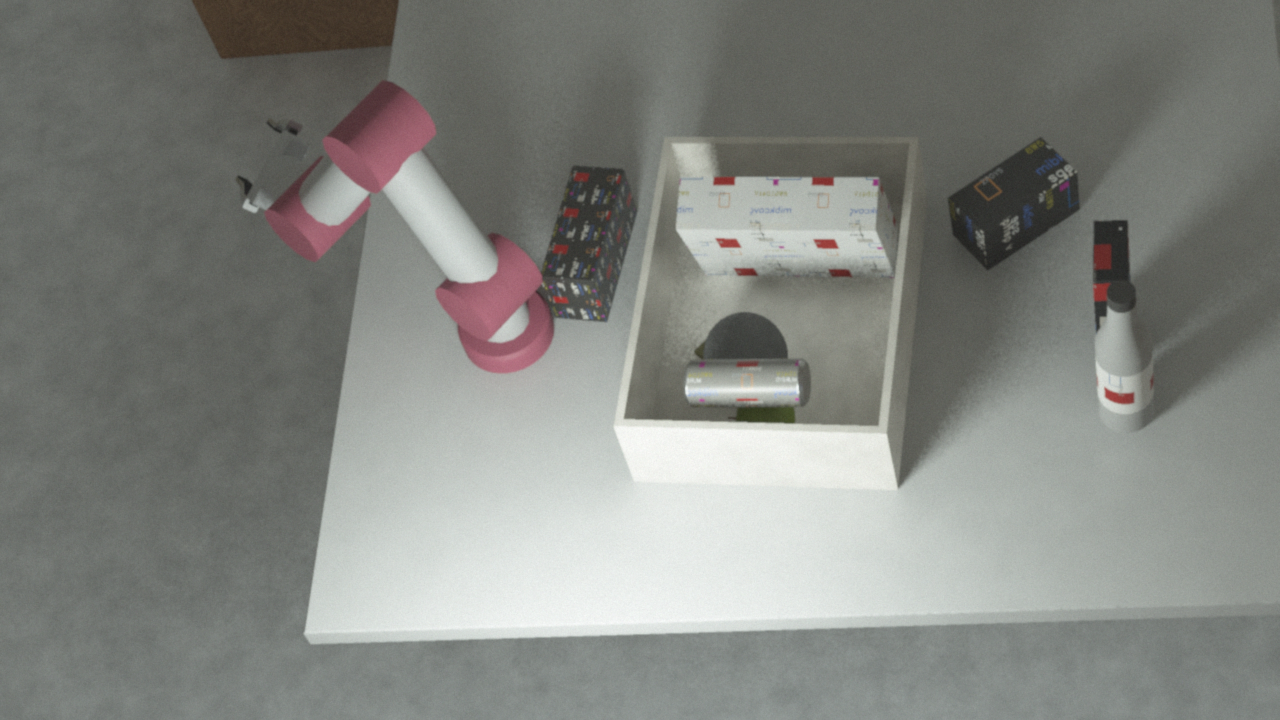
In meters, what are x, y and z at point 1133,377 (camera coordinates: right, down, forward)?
(0.525, 0.019, 2.608)

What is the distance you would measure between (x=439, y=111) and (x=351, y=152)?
0.490 meters

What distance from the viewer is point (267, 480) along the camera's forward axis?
401.8 cm

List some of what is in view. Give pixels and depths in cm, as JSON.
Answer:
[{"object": "bottle", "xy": [1124, 363], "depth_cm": 258.6}, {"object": "can", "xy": [747, 383], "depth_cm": 268.3}]

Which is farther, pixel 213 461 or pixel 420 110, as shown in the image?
pixel 213 461

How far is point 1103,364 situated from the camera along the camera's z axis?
8.549ft

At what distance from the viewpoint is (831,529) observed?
270.3cm

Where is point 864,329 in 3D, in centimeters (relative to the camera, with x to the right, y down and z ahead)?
(25.9, -3.5, 283.6)

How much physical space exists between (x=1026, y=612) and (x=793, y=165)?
61.7cm

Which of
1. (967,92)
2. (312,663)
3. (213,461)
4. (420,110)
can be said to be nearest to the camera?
(420,110)

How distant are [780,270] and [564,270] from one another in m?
0.253

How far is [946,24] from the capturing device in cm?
306.6

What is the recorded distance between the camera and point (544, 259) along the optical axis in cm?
298.3

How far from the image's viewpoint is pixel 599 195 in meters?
2.909

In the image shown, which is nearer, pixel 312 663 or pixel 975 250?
pixel 975 250

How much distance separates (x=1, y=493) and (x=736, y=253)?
1.774 m

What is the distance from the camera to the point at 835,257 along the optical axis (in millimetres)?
2810

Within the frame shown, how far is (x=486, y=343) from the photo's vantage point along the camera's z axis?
2.887m
